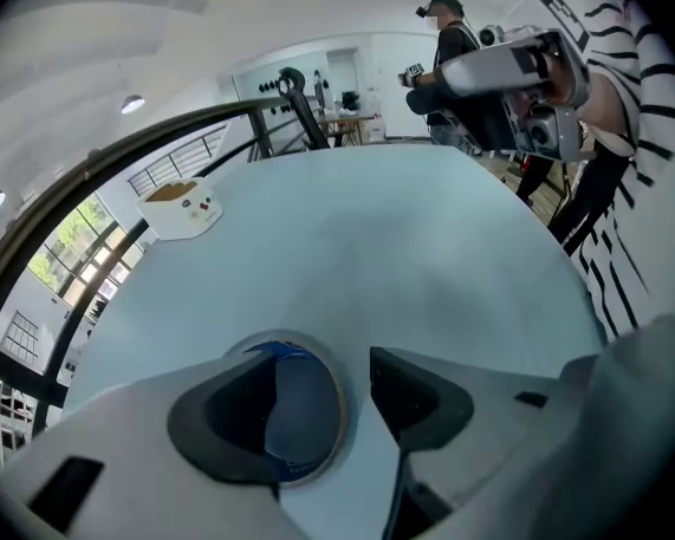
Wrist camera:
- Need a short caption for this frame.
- Gripper reaching over a roll of tape
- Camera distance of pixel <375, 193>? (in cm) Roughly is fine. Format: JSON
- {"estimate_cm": 30}
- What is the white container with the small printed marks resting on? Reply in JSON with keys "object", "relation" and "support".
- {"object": "white container", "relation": "on", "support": "light blue table"}
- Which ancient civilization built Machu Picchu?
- The Inca
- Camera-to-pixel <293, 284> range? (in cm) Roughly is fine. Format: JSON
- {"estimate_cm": 19}
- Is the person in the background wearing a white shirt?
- No, the person in the background is wearing a dark top.
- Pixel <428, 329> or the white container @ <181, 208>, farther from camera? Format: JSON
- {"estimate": "white container @ <181, 208>"}
